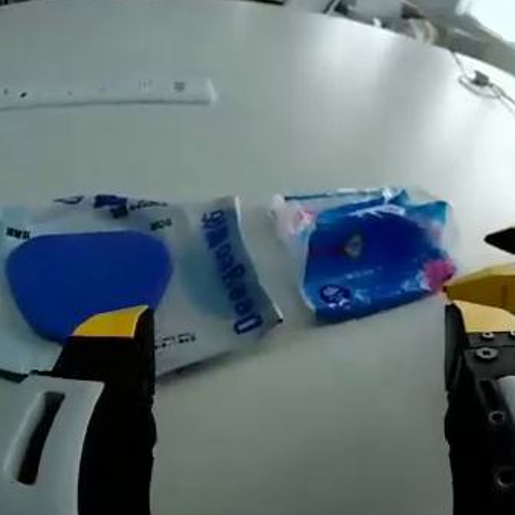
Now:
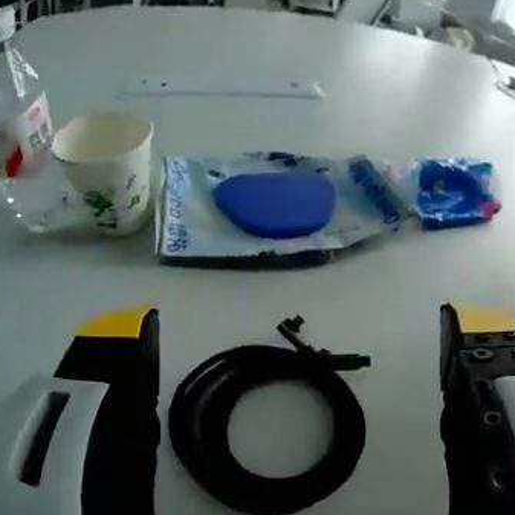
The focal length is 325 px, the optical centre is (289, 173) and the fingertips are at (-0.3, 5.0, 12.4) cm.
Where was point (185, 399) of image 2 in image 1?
out of view
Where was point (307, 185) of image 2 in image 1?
[132, 253]
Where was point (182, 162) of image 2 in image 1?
out of view
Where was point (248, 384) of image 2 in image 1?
out of view
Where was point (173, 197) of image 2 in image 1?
out of view
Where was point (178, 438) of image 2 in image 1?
out of view
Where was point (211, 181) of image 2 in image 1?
[10, 244]
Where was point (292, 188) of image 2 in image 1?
[108, 258]
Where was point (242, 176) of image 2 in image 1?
[46, 237]
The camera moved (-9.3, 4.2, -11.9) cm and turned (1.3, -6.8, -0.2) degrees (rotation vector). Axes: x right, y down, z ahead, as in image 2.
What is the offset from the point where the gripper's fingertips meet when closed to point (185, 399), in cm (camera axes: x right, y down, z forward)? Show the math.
In image 1: out of view, so can't triangulate
Estimated depth ≈ 14.2 cm
Right of the camera ≈ -5.8 cm
Down from the camera ≈ 12.6 cm
Offset = (right, down, depth) − fingertips = (-5.8, 12.6, 14.2) − (-0.3, 5.0, 12.4) = (-5.5, 7.6, 1.8) cm
Would the fingertips close on that exact spot? no
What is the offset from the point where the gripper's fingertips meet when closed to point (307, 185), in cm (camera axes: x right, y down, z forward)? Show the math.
In image 1: (132, 253)
Lens distortion: too large to triangulate
Estimated depth ≈ 30.2 cm
Right of the camera = (x − centre x) × depth / focal length = (307 − 289) × 30.2 / 325 = 1.7 cm
Down from the camera = (y − centre y) × depth / focal length = (185 − 173) × 30.2 / 325 = 1.1 cm
Offset = (right, down, depth) − fingertips = (1.7, 1.1, 30.2) − (-0.3, 5.0, 12.4) = (2.0, -3.9, 17.8) cm
Would the fingertips close on that exact spot? no
